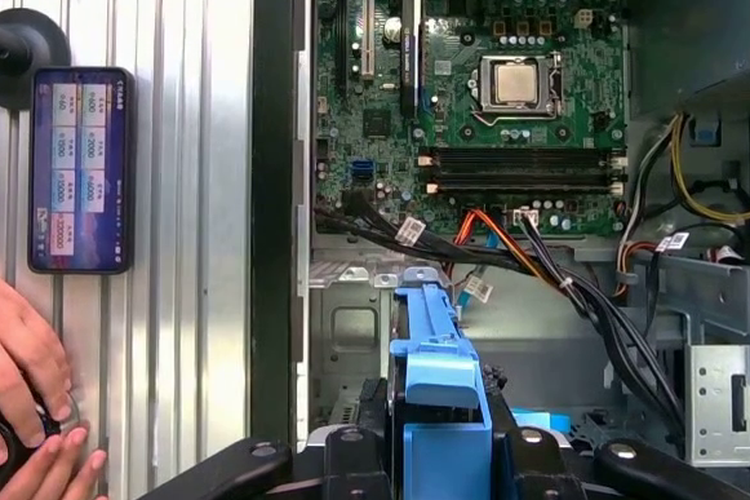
Q1. how long is the phone near (81,172)
A1. 6.5 inches

Q2. what depth is the phone near (81,172) at
A2. 16.0 inches

Q3. Before I pick it up, is the phone near (81,172) wider than 1.6 inches? (yes/no)
A3. yes

Q4. How far away from the viewer does the bracket near (439,380) sit?
A4. 4.5 inches

